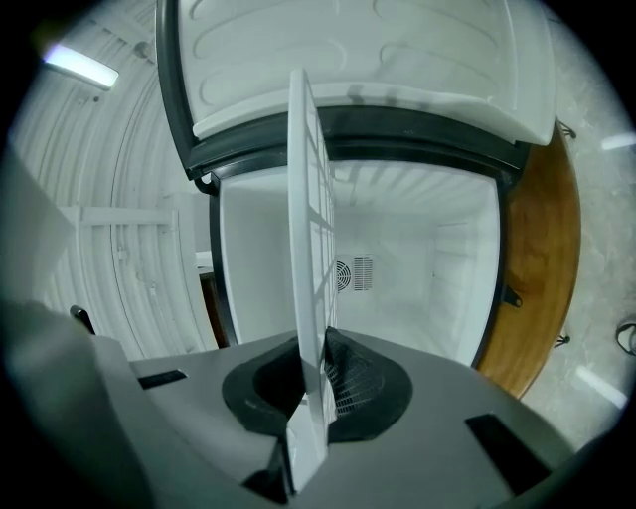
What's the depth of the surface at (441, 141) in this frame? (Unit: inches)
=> That's 4.0 in.
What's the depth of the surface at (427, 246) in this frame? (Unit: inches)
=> That's 13.4 in.
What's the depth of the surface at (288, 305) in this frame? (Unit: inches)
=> That's 16.0 in.
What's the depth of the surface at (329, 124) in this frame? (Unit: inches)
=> That's 4.2 in.
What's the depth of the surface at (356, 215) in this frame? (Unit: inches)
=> That's 14.4 in.
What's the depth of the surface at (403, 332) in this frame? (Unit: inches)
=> That's 14.6 in.
